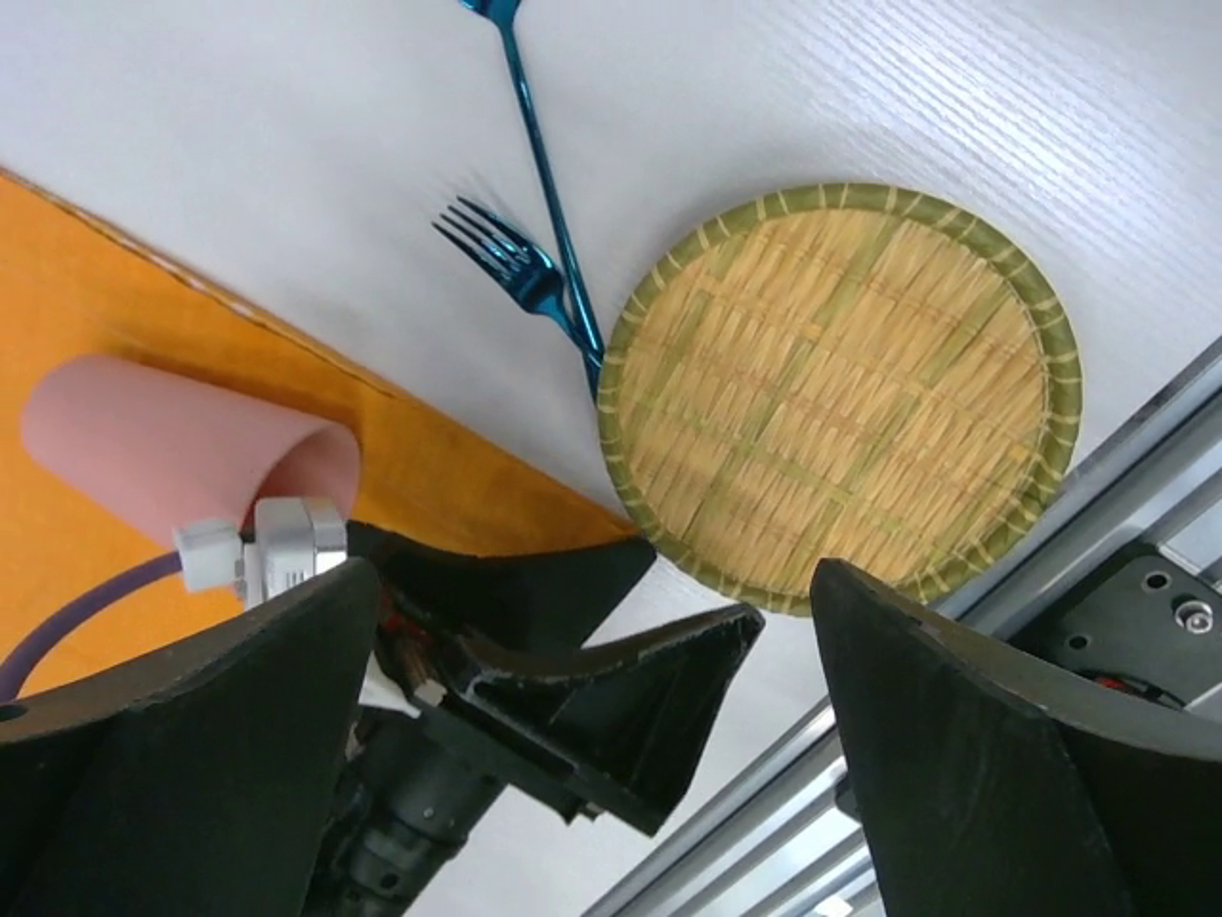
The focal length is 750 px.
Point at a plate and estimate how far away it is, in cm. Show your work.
Position in the image: (841, 402)
Edges: (601, 424), (1079, 369)
Size in the image = √((1079 − 601)² + (424 − 369)²) = 481 px
Actual size ≈ 17.6 cm
Depth = focal length × actual size / size in the image = 750 × 17.6 / 481 = 27.4 cm
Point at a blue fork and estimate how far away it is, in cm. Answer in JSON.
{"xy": [512, 258], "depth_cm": 30.9}
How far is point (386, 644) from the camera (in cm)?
24.9
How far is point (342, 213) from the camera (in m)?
0.316
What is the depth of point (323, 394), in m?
0.355
